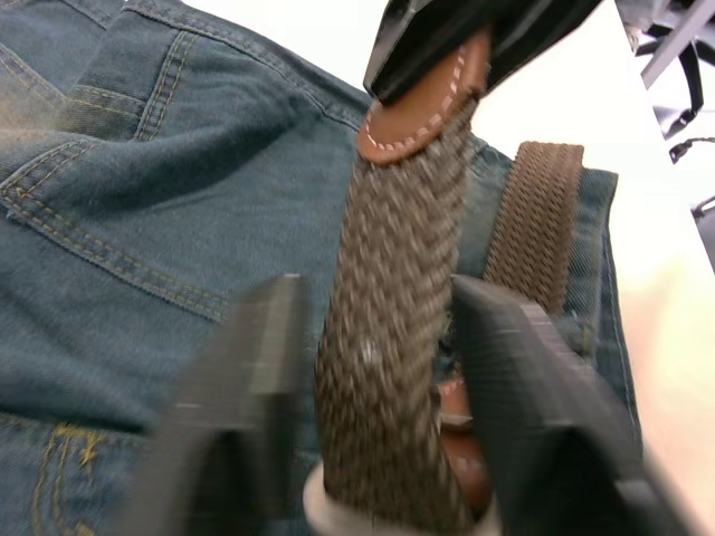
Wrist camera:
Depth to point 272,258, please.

21.1 cm.

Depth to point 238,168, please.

23.7 cm.

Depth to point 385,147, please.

9.2 cm.

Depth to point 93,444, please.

15.3 cm.

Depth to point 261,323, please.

7.5 cm.

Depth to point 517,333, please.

7.3 cm.

